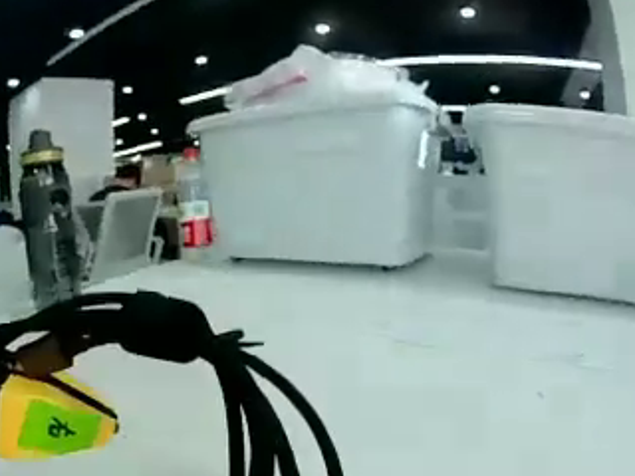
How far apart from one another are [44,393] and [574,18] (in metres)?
4.843

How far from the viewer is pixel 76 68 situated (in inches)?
165.68

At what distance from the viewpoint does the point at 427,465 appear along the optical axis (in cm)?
17.7

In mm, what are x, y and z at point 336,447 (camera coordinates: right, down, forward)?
(11, 106, 195)

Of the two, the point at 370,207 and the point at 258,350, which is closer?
the point at 258,350

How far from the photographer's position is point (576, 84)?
418.5 centimetres

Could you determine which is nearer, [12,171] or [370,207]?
[370,207]

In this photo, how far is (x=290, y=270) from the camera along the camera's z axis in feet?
2.211

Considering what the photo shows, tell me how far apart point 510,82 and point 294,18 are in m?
2.637

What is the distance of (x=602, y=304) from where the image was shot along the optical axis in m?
0.454

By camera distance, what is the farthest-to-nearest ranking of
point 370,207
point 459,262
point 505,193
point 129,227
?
point 129,227
point 459,262
point 370,207
point 505,193

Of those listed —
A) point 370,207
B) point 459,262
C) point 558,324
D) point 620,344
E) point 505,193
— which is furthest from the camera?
point 459,262

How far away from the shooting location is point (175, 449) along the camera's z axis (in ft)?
0.627

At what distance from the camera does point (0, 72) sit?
3591 mm

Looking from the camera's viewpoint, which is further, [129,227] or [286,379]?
[129,227]

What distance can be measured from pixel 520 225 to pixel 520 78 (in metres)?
5.040

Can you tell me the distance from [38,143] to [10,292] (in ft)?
5.387

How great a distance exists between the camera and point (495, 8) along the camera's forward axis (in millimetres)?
3522

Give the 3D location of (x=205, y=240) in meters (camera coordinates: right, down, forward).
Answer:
(-0.210, 0.002, 0.779)

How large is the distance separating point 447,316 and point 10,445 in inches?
15.65

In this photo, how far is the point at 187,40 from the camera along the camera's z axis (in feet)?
14.121

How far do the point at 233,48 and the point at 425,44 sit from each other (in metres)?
2.209

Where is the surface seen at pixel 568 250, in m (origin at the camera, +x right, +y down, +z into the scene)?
(0.321, 0.001, 0.472)
